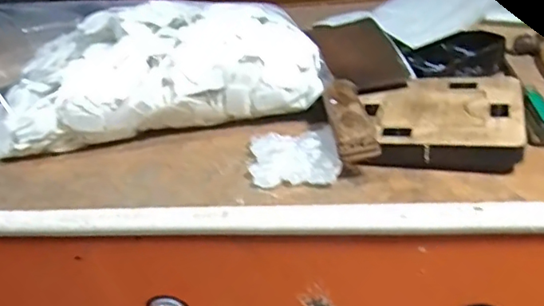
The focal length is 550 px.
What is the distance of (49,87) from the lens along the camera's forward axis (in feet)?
1.765

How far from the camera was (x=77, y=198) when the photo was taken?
0.476 metres

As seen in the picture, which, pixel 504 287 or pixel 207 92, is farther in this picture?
pixel 207 92

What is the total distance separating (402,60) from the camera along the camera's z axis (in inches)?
21.81

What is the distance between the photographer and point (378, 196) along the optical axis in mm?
435

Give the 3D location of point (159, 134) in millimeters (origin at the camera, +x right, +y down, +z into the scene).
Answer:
(-111, -19, 551)

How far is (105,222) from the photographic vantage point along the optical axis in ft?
1.436

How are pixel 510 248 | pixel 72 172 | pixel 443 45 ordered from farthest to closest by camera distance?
pixel 443 45
pixel 72 172
pixel 510 248

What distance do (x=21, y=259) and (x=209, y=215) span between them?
0.193 metres

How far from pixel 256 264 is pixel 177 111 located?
0.566 feet

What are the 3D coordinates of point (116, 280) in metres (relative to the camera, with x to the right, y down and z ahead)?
(-0.135, 0.112, 0.484)

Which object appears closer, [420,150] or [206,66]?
[420,150]

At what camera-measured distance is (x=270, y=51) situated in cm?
52.6

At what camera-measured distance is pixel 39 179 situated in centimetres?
51.7

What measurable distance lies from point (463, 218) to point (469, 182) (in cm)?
4.9

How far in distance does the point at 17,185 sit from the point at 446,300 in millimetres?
390

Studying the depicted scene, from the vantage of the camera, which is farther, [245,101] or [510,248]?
[245,101]

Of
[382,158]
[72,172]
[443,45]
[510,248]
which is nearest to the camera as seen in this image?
[510,248]

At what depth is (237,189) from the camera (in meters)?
0.465

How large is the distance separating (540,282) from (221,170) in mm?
272

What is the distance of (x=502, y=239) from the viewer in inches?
15.96

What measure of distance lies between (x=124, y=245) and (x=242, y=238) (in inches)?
3.94

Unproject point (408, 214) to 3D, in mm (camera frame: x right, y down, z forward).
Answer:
(99, 45, 401)
